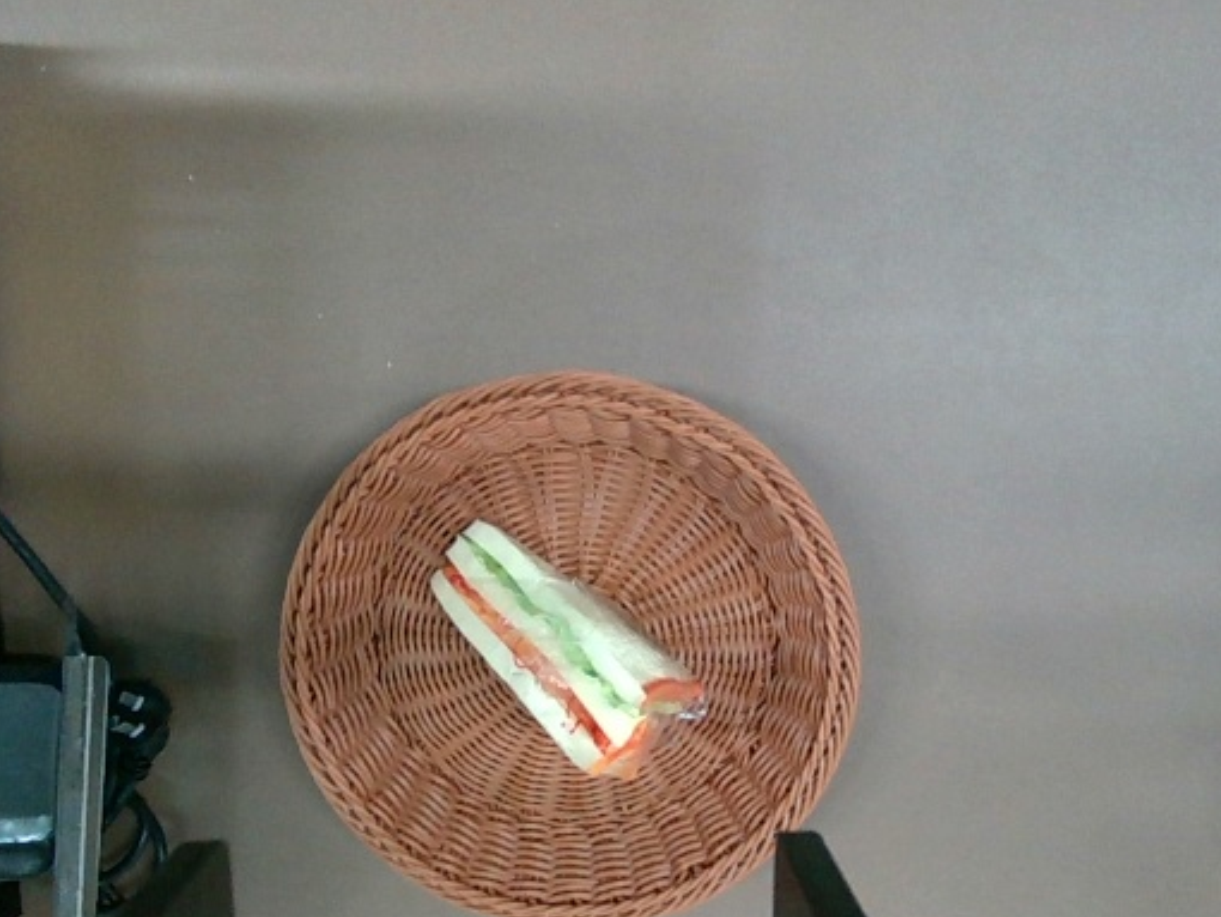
If a slot were just wide enough for the sandwich to pass through, could the round reddish-brown wicker basket seen at (x=381, y=544) pass through it too?
Answer: No
Holding which one near the lens would still let the robot see more of the scene, the sandwich or the round reddish-brown wicker basket seen at (x=381, y=544)?
Answer: The sandwich
